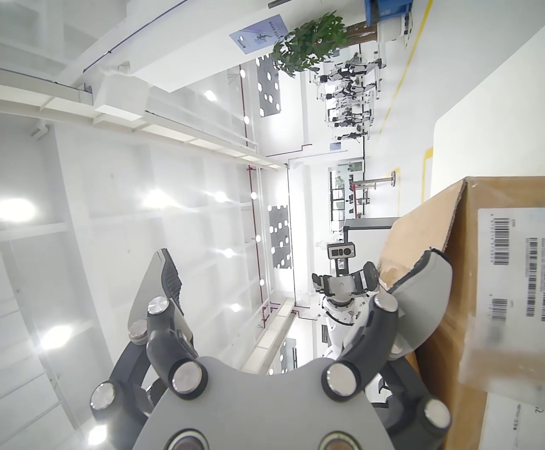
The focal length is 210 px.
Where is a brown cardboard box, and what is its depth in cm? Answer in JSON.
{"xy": [443, 224], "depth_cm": 16.9}
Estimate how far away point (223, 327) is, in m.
4.83
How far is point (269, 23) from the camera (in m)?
2.44
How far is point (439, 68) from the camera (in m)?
1.68
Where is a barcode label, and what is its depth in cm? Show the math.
Pixel: (500, 224)
Endpoints: (500, 217), (500, 265)
Apparent span = 265 - 217 = 48 px
True span ≈ 3.2 cm
Distance = focal length * true span / apparent span = 210 * 3.2 / 48 = 14.0 cm
